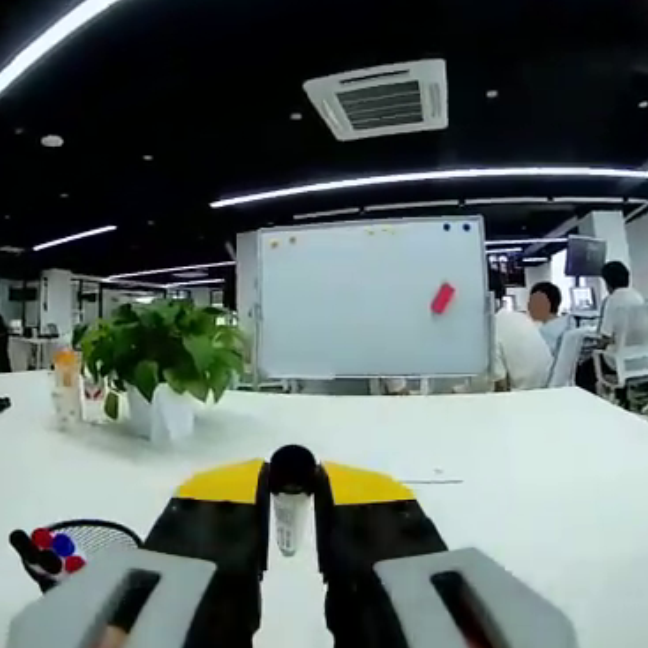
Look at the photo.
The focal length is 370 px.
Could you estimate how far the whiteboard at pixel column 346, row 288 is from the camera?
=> 139.8 centimeters.
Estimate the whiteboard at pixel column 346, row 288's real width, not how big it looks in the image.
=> 57.6 centimeters.
